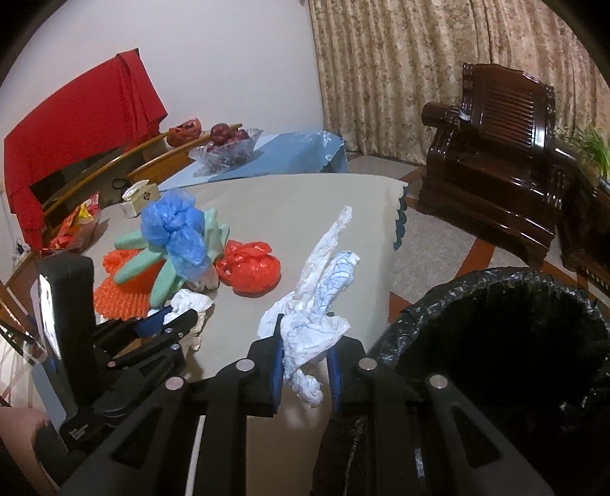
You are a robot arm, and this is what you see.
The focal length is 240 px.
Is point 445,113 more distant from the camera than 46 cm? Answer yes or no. Yes.
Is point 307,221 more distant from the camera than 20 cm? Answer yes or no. Yes.
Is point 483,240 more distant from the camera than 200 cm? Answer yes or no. No.
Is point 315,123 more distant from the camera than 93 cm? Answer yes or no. Yes.
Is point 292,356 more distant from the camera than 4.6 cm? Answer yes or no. Yes.
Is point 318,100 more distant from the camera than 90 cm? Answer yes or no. Yes.
